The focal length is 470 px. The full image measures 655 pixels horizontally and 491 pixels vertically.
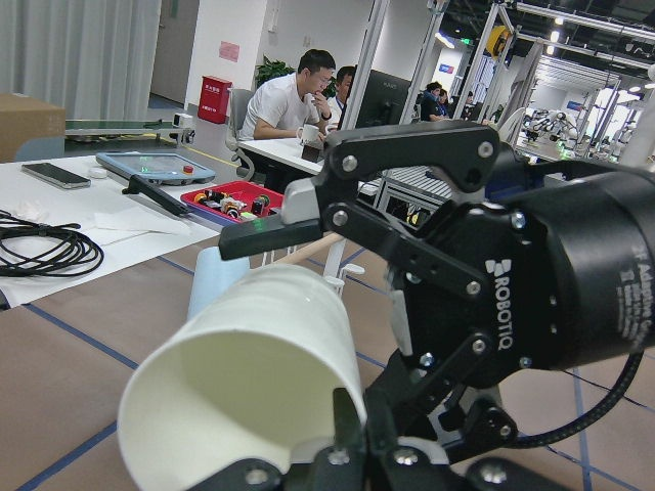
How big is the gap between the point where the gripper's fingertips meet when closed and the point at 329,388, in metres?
0.041

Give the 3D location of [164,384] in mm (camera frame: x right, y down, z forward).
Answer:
(-62, 51, 178)

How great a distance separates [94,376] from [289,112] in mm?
2406

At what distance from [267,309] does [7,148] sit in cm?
311.0

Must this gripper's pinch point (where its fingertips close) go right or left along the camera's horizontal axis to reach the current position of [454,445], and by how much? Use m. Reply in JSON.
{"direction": "right", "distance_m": 0.043}

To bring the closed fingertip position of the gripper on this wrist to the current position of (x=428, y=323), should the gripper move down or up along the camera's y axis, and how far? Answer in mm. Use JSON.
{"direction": "up", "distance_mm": 27}

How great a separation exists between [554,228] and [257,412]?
139 mm

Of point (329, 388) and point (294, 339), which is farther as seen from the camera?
point (329, 388)

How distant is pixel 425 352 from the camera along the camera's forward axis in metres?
0.195

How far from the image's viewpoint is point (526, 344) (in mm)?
188

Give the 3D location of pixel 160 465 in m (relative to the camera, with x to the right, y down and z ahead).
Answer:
(-0.060, 0.077, 0.166)

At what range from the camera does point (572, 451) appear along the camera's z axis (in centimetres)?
63.3

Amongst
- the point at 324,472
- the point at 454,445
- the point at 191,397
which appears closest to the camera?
the point at 324,472

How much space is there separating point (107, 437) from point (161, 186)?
97.4 centimetres

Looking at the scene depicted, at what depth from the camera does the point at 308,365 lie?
8.10 inches

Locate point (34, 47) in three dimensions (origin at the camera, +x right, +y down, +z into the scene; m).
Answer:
(-2.097, -1.419, 3.347)

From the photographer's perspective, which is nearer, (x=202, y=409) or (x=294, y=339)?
(x=294, y=339)

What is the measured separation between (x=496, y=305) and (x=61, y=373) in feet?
1.651

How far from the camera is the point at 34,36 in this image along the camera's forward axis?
332.1 centimetres

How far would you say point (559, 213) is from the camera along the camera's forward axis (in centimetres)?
17.7

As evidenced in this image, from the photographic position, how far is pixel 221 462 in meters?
0.182

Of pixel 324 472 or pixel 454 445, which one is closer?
pixel 324 472

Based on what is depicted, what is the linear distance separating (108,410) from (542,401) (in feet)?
1.990

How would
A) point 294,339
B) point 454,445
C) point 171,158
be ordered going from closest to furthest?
point 294,339 < point 454,445 < point 171,158

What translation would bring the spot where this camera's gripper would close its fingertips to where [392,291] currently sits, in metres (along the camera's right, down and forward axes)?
(0.013, -0.040, 0.031)

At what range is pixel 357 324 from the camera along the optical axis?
79.0 cm

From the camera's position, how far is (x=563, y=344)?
0.175 metres
